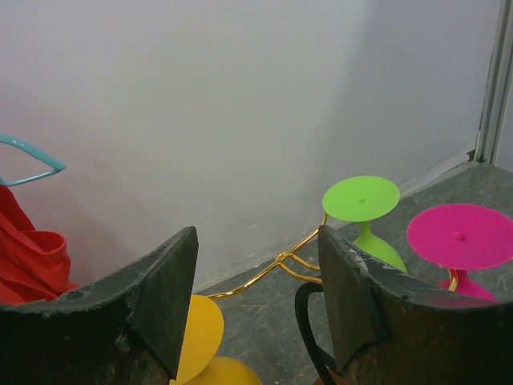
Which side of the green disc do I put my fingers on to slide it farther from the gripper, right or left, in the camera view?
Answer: left
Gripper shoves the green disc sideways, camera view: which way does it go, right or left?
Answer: right
